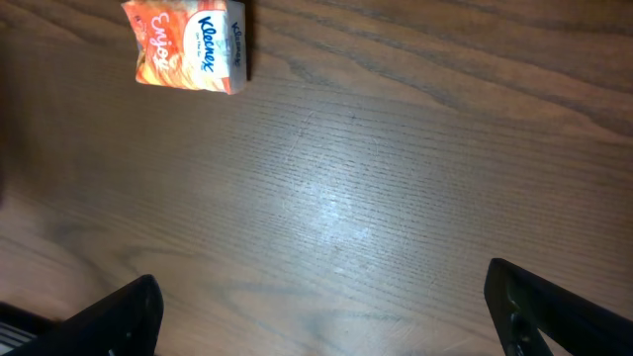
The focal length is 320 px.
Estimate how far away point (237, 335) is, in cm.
34.2
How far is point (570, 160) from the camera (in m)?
0.189
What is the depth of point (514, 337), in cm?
8.2
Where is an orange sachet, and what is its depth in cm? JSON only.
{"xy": [188, 31], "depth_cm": 18.2}
